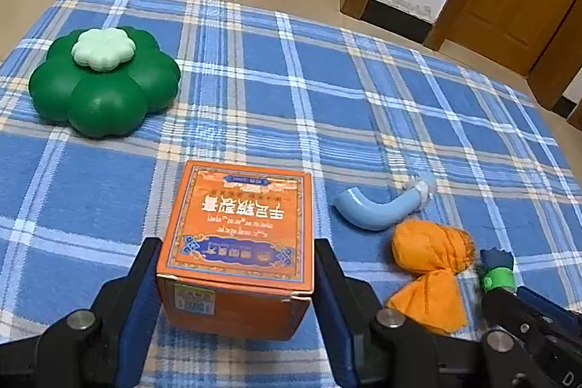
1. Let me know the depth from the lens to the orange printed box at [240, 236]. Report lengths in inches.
approximately 4.3 in
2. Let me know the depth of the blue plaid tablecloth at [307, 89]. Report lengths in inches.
approximately 11.1 in
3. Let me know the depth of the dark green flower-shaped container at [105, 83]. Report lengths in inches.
approximately 8.0 in
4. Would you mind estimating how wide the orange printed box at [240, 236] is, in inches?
approximately 1.7 in
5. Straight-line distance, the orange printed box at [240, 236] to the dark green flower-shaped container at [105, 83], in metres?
approximately 0.137 m
